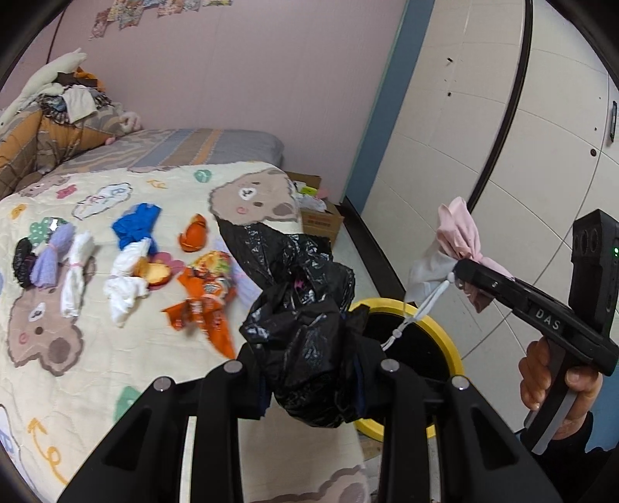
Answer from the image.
I want the depth gap: how far behind the crinkled black bag @ 306,333 is the surface at 366,296 in centimeters? Tell me briefly.
Answer: About 121 cm.
I want the depth gap: how far behind the bed @ 116,348 is the surface at 257,122 in centimeters? Tell me briefly.
Answer: About 124 cm.
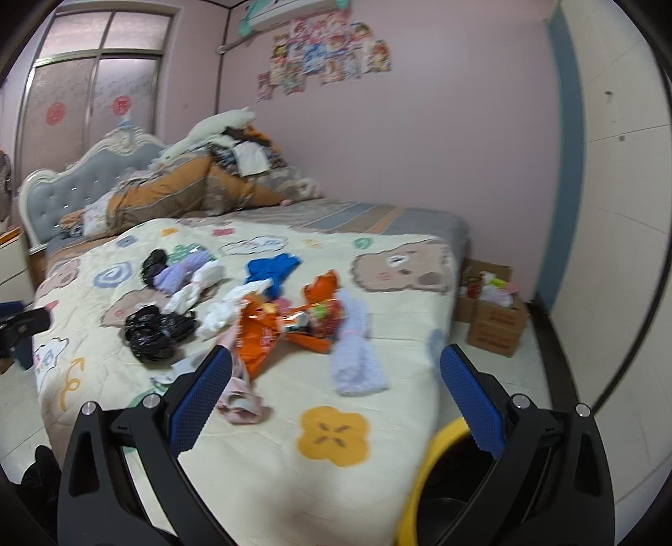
I want the depth gap: how far behind the pink cloth @ 240,403 is the cardboard box @ 496,319 in centimeters? Tell me briefly.
Answer: About 89 cm.
I want the depth gap: how far behind the surface at 374,222 is the surface at 419,177 in centimeters? Tell me briefly.
Answer: About 37 cm.
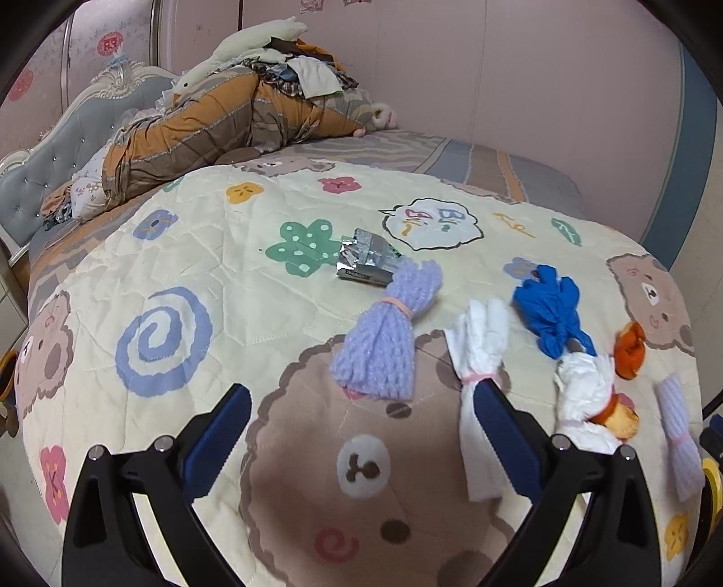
I want the depth gap: how far behind the surface at 142,348 is the blue glove @ 551,307 in centimeters? Tell me briefly.
Answer: About 3 cm.
I want the depth gap: how far behind the silver foil wrapper @ 366,262 is the surface at 252,218 in centimeters? Tell me briefly.
Answer: About 7 cm.
